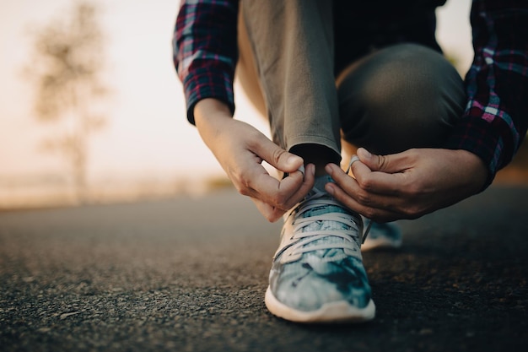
Depth estimate for the shoe tongue, please. Use centimetres.
49.0 cm

Depth estimate for the white rubber sole located at 322,312, please. Use centimetres.
40.6 cm

Depth estimate for the sneaker located at 320,264, please. Use centimetres.
44.2 cm

Depth estimate for point 194,24, please. Use centimetres.
60.6 cm

Depth estimate for point 417,97, please. Use centimetres.
54.6 cm

Depth estimate for point 499,28, please. Use centimetres.
55.5 cm

Does point 380,121 lie beyond 29 cm of the camera? True or false?
true

